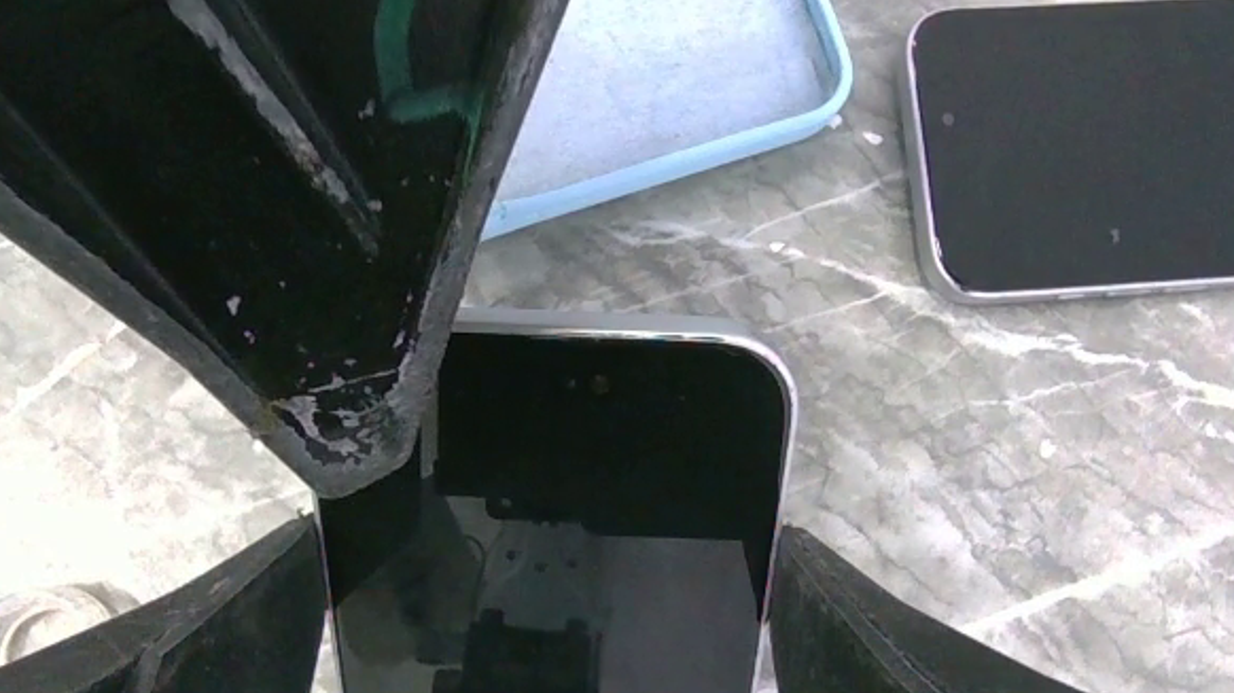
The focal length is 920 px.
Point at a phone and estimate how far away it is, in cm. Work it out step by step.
Location: (1175, 145)
Edges: (1181, 1), (1194, 287)
Apparent span = √((1194 - 1181)² + (287 - 1)²) = 286 px
True span ≈ 7.1 cm
Depth = focal length × true span / apparent span = 920 × 7.1 / 286 = 22.8 cm
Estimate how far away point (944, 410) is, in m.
0.217
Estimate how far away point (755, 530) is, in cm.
14.3
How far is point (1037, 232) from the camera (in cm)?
21.3
